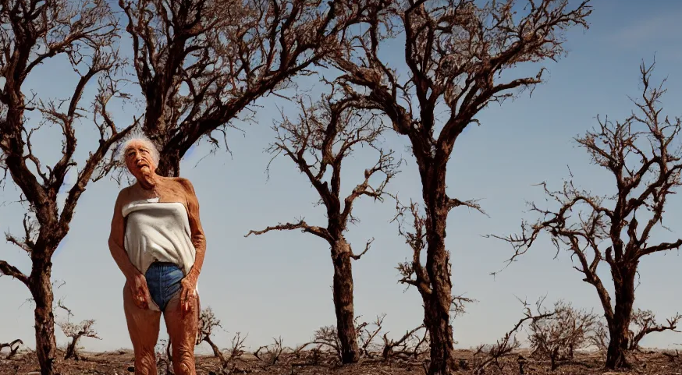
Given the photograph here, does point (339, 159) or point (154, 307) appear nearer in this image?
point (154, 307)

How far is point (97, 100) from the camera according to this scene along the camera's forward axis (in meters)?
13.8

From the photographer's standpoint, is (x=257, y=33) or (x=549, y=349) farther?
(x=549, y=349)

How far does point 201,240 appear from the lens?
891 cm

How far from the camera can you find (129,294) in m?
8.71

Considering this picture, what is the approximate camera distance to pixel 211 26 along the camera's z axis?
12.4 meters

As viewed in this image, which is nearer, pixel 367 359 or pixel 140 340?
pixel 140 340

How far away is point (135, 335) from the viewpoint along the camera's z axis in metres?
8.66

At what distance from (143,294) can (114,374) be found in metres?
11.3

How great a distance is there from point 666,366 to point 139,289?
1639 cm

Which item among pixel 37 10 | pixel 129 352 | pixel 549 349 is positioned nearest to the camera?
pixel 37 10

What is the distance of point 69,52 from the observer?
43.5 ft

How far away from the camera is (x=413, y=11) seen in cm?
1466

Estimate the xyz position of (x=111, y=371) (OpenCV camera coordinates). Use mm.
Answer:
(-4748, 3829, 19831)

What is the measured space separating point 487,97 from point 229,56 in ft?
12.9

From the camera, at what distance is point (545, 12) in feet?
47.7

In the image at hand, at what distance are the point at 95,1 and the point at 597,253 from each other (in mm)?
12253

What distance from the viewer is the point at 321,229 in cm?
2280

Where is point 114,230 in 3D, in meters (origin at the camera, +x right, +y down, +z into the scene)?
(-2.09, 0.40, 8.87)

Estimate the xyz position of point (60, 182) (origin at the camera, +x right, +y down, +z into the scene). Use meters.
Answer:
(-3.63, -0.07, 12.51)

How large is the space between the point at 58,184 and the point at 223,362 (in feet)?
30.5

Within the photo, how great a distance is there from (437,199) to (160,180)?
21.1ft

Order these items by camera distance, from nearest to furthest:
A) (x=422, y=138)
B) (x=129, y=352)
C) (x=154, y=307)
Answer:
(x=154, y=307) → (x=422, y=138) → (x=129, y=352)
